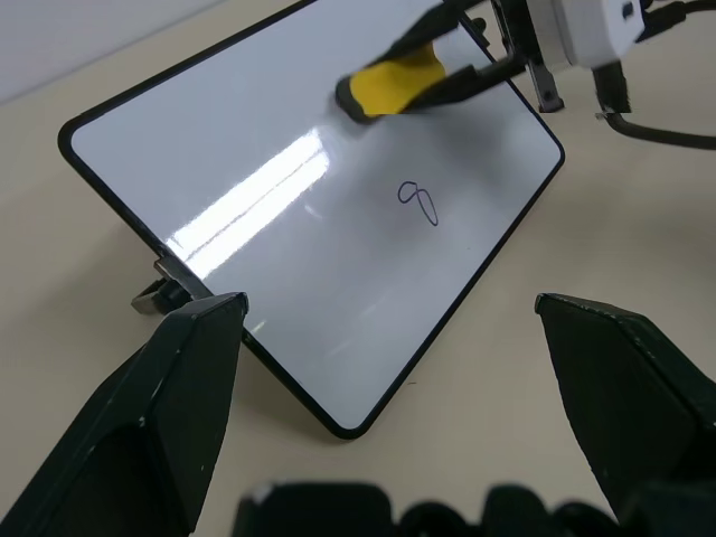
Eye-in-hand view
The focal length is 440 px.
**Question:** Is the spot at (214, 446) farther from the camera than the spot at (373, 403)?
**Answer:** No

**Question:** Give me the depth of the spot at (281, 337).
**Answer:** Approximately 8.0 in

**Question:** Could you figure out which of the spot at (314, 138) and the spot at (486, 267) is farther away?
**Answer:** The spot at (486, 267)

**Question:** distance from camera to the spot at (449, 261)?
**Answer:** Approximately 10.6 in

